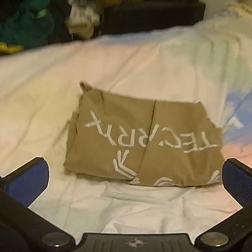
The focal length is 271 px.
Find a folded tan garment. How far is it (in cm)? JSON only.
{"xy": [142, 142], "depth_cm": 47.2}
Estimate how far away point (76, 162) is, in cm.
41.2
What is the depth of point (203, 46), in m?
0.838
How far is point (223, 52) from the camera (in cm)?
81.0
